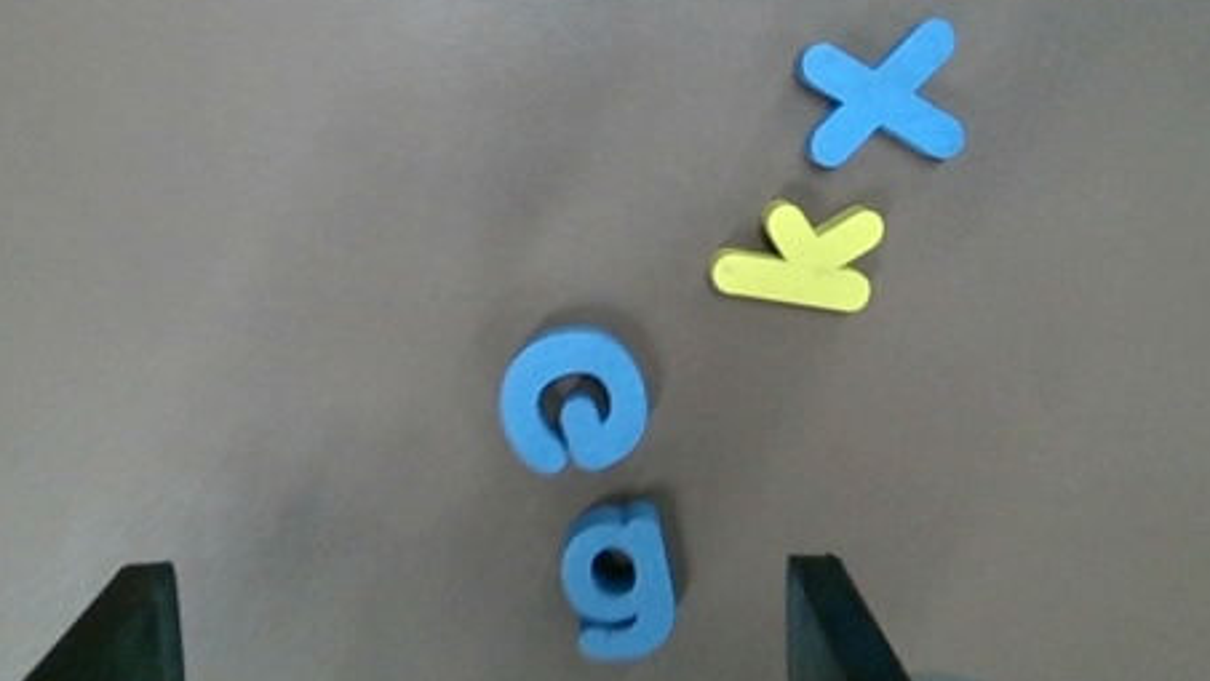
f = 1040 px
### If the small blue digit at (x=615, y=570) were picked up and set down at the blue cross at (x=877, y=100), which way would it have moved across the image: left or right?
right

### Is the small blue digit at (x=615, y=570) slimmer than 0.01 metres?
nope

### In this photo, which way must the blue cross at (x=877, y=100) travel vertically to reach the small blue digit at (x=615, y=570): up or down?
down

